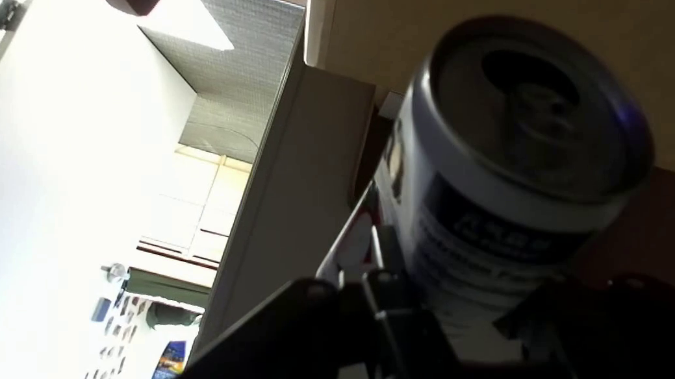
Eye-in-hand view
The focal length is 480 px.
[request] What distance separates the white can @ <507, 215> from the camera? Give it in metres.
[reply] 0.095 metres
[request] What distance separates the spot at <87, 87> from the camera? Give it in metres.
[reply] 2.180 metres
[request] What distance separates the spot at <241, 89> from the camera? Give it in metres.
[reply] 2.562 metres
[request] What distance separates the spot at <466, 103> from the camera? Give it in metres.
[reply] 0.100 metres
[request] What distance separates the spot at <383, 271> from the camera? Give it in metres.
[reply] 0.129 metres
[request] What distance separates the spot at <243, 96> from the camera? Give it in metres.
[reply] 2.640 metres
